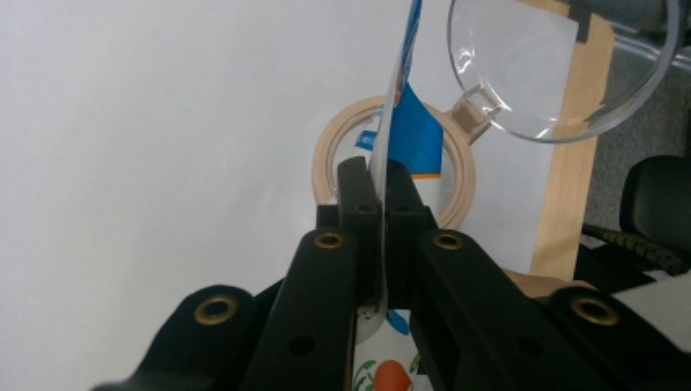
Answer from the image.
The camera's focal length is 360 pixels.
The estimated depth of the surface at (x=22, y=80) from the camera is 26.6 centimetres.
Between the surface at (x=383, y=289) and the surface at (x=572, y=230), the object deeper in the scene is the surface at (x=572, y=230).
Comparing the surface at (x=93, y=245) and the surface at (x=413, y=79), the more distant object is the surface at (x=413, y=79).
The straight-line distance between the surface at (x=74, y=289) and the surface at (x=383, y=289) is 24.0 centimetres.
